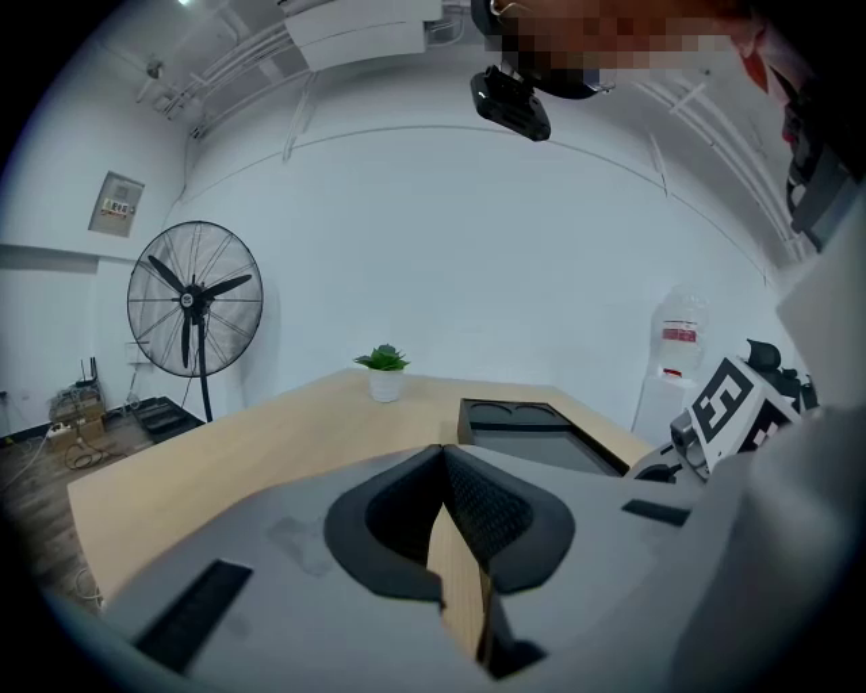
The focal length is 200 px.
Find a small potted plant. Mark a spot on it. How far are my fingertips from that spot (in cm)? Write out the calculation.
Where the fingertips would meet: at (451, 439), depth ≈ 11.0 cm
Small potted plant: at (386, 364), depth ≈ 53.4 cm
Forward = object depth - fingertip depth = 53.4 - 11.0 = 42.4 cm
Right of the fingertips ≈ -14.5 cm
Down from the fingertips ≈ -0.2 cm
Total distance = √(forward² + right² + down²) = √(42.4² + (-14.5)² + (-0.2)²) = 44.8 cm
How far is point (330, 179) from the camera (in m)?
0.845
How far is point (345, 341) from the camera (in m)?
0.912
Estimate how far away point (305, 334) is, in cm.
91.7
